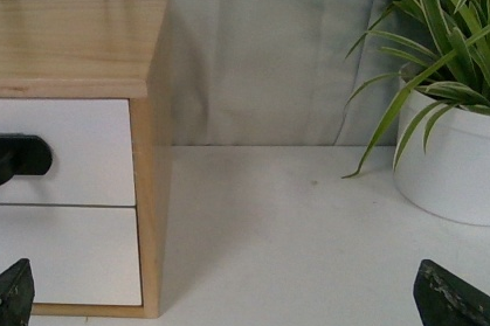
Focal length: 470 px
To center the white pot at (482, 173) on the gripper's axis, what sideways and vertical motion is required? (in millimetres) Right: 282 mm / down: 156 mm.
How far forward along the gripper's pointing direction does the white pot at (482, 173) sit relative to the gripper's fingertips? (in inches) Around 11.9 in.
